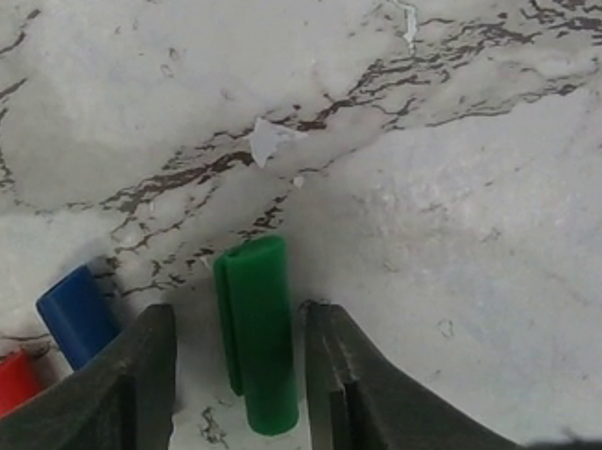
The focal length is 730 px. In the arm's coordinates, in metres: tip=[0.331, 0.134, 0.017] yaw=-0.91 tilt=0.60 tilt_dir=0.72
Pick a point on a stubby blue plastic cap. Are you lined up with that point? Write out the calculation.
Stubby blue plastic cap: at (76, 316)
Going straight down, the gripper lands at: (241, 317)
Gap right in the image ≈ -0.032 m
Gap up in the image ≈ 0.003 m
Image right, in the arm's axes = (cos(yaw), sin(yaw)) = (cos(-0.91), sin(-0.91)) = (0.614, -0.790)
Image up, in the arm's axes = (-sin(yaw), cos(yaw)) = (0.790, 0.614)
Move = gap right × image right + gap up × image up = -0.032 × (0.614, -0.790) + 0.003 × (0.790, 0.614) = (-0.017, 0.027) m
Goal = tip + move = (0.331, 0.134) + (-0.017, 0.027) = (0.314, 0.161) m
Length of the move = √((-0.017)² + 0.027²) = 0.032 m
Lined up (within 0.02 m)? 0.032 ≥ 0.02, so no
